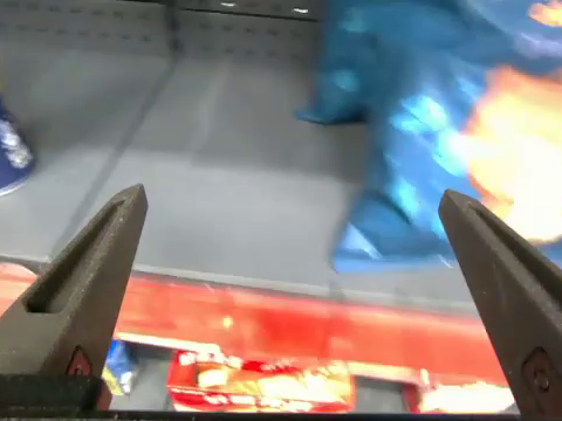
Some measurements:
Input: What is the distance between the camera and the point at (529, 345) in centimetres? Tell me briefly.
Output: Depth: 8.2 centimetres.
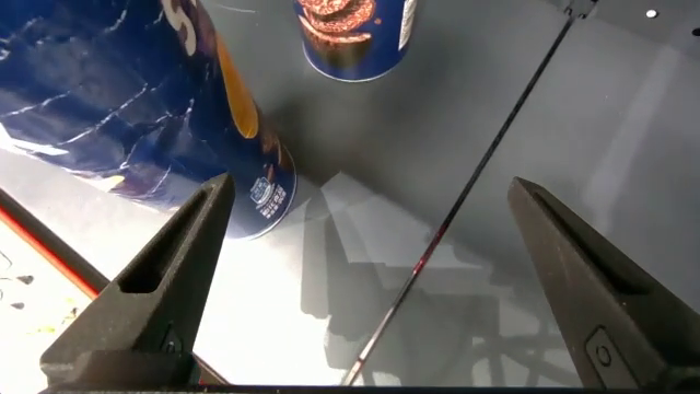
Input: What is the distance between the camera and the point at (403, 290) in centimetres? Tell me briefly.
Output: Depth: 18.5 centimetres.
